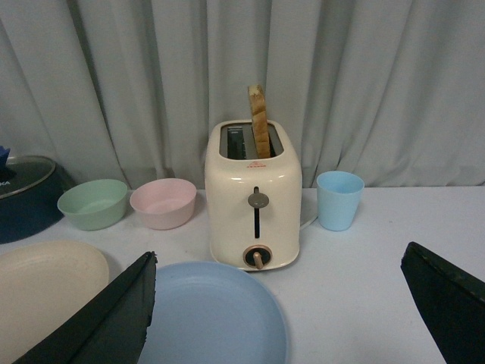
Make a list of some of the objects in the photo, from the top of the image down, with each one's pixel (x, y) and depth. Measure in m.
gray curtain: [390, 92], 0.499 m
bread slice: [257, 101], 0.401 m
dark blue pot: [31, 187], 0.495 m
blue cup: [342, 200], 0.468 m
pink bowl: [167, 203], 0.586 m
cream toaster: [254, 203], 0.345 m
green bowl: [95, 205], 0.582 m
beige plate: [42, 285], 0.418 m
blue plate: [204, 312], 0.376 m

